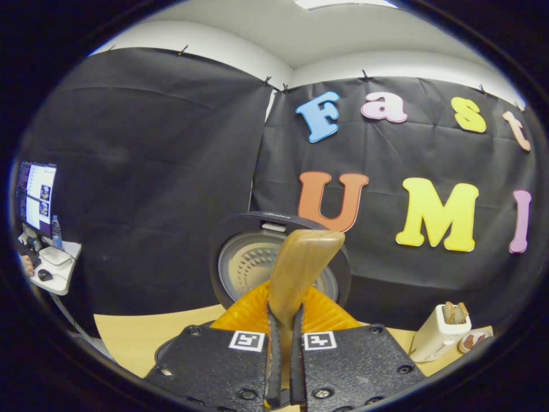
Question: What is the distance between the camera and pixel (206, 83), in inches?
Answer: ~28.3 inches

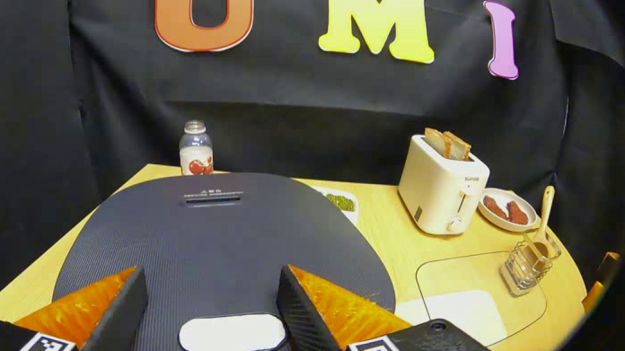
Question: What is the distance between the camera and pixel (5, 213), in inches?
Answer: ~16.0 inches

